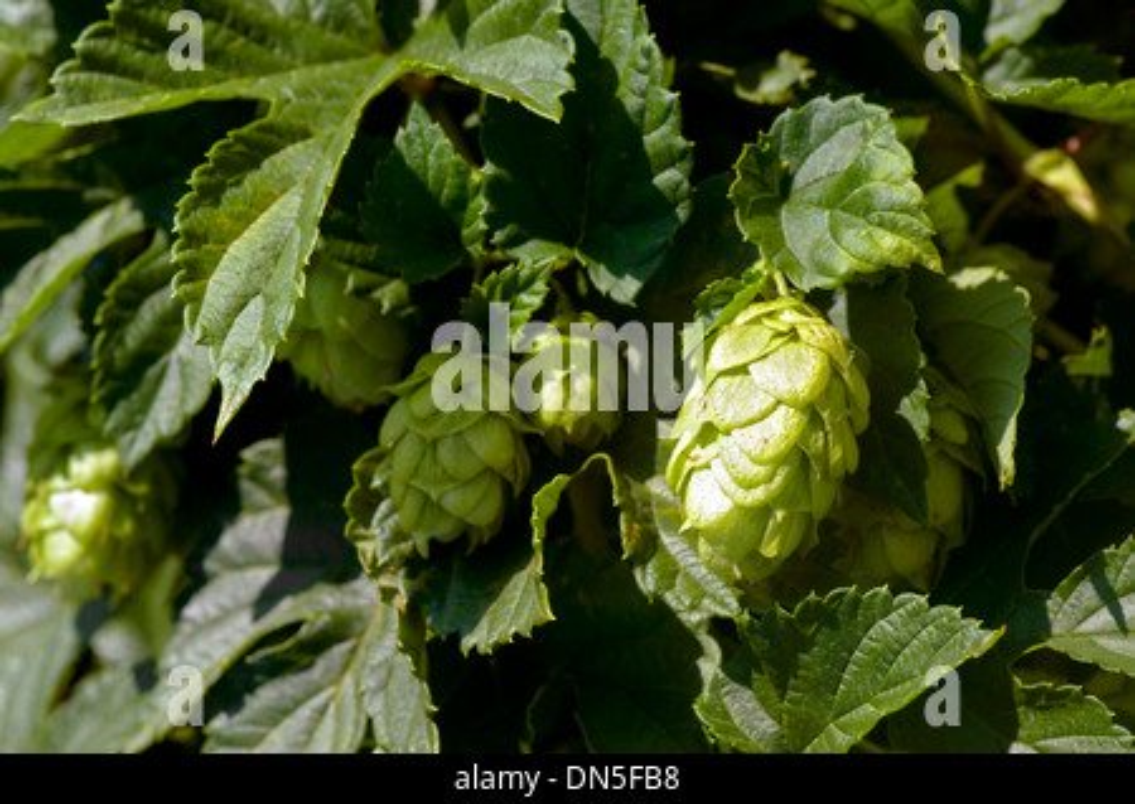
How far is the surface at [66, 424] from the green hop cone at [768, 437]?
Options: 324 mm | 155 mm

155 mm

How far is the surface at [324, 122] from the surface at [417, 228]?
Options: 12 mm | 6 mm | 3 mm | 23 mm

23 mm

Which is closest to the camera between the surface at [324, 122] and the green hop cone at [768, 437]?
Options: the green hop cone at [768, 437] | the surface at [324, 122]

the green hop cone at [768, 437]

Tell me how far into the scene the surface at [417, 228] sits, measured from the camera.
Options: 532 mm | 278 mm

278 mm

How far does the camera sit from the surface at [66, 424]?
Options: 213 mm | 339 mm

339 mm

